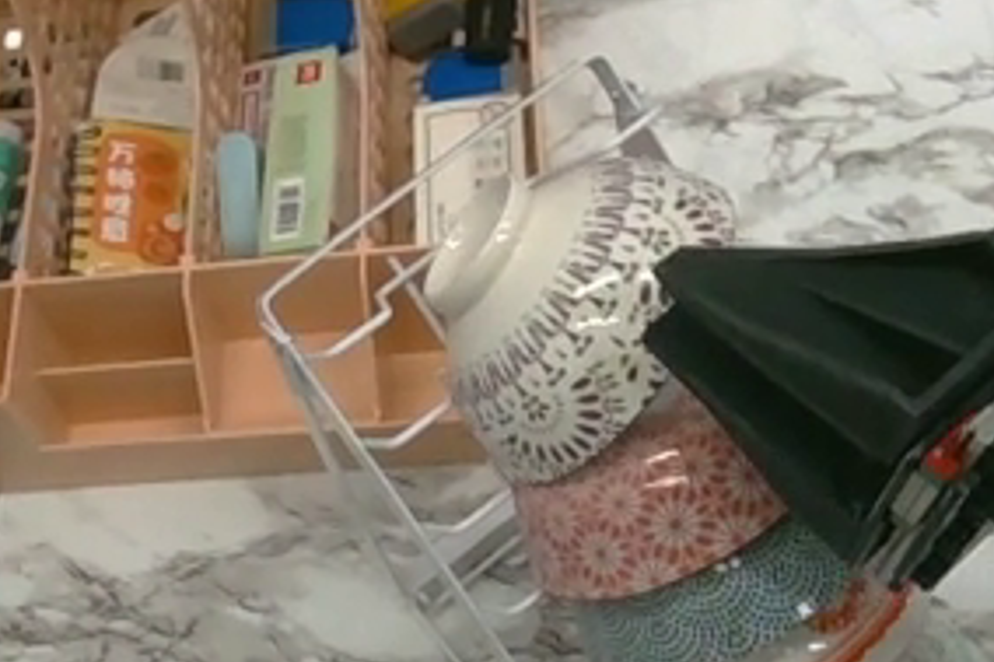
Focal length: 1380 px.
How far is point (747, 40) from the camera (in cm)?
72.4
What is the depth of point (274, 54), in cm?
74.7
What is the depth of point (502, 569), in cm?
62.7
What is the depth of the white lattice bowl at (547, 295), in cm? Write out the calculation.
Actual size ≈ 9.9 cm
Edge pixels: (489, 453), (626, 158)
Size in pixels = √((626 - 489)² + (453 - 158)²) = 325 px
Distance from the camera = focal length × actual size / size in pixels = 1380 × 9.9 / 325 = 42.0 cm
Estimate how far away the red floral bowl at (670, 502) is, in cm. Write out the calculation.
Actual size ≈ 4.4 cm
Edge pixels: (606, 454), (681, 577)
Size in pixels = √((681 - 606)² + (577 - 454)²) = 144 px
Distance from the camera = focal length × actual size / size in pixels = 1380 × 4.4 / 144 = 42.2 cm
